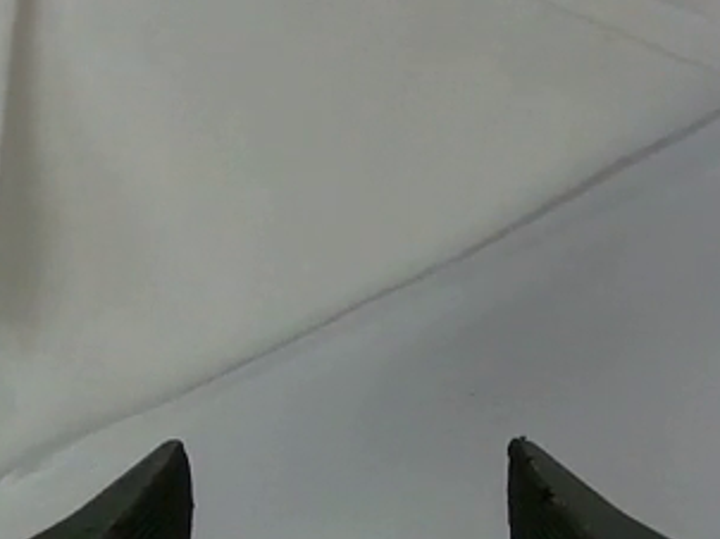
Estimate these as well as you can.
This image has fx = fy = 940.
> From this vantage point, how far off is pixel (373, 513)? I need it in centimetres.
26.5
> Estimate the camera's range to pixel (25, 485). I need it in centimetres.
25.4
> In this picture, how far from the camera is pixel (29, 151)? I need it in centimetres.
23.5
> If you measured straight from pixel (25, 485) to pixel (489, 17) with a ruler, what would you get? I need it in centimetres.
17.6
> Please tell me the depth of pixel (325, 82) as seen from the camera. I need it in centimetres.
23.7
